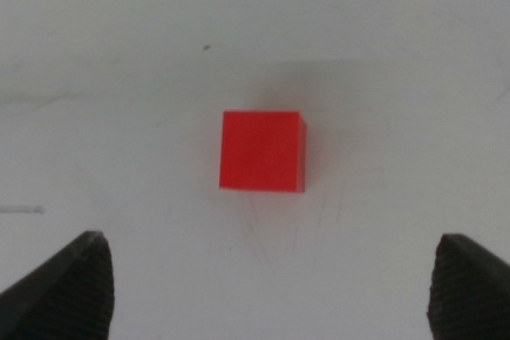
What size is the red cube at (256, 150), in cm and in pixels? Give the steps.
Actual span ~ 5.2 cm
Endpoints: (222, 150), (304, 152)
Span in pixels = sqrt((304 - 222)**2 + (152 - 150)**2) = 82 px
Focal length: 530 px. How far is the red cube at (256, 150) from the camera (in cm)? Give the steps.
Distance = focal length * actual span / span in pixels = 530 * 5.2 / 82 = 33.6 cm
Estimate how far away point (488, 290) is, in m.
0.093
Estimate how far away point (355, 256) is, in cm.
36.2
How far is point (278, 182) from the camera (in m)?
0.328
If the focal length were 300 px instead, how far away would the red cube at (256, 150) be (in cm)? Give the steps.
Distance = focal length * actual span / span in pixels = 300 * 5.2 / 82 = 19.0 cm
